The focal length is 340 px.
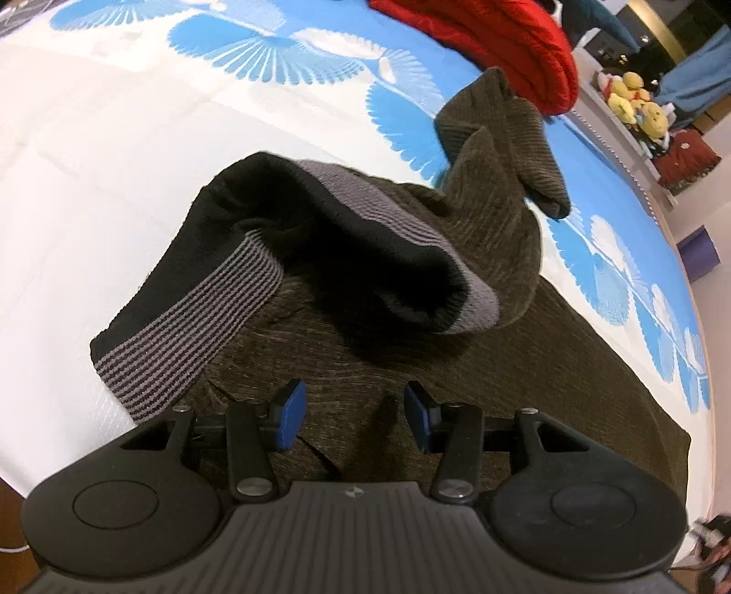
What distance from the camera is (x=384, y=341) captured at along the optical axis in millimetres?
184

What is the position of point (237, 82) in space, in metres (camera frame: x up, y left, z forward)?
(0.228, 0.123, 0.279)

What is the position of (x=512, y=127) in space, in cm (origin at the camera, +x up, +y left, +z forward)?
(25.2, -21.9, 40.2)

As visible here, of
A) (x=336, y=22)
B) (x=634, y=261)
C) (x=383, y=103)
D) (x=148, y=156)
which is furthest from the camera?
(x=634, y=261)

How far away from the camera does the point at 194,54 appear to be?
0.272 metres

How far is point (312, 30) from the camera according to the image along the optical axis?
0.393m

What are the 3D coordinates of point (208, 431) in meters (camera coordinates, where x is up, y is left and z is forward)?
(-0.036, 0.043, 0.087)

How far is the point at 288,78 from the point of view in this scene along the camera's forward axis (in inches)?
12.25

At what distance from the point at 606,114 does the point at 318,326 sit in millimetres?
1477

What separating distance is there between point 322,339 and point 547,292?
9.82 inches

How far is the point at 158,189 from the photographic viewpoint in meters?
0.202

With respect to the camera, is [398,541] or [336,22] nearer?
[398,541]

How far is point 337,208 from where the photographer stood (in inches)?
5.57

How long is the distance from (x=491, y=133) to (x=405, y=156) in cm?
12.5

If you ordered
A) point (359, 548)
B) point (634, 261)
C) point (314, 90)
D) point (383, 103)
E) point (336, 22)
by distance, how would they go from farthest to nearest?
point (634, 261) > point (336, 22) > point (383, 103) > point (314, 90) > point (359, 548)

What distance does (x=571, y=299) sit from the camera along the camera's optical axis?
14.65 inches

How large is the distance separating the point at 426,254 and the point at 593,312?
1.284ft

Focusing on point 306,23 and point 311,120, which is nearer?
point 311,120

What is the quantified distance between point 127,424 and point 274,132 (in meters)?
0.255

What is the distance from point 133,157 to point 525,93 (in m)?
0.847

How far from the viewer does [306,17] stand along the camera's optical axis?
1.356 feet

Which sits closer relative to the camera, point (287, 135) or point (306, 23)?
point (287, 135)

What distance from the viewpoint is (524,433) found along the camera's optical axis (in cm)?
7.9
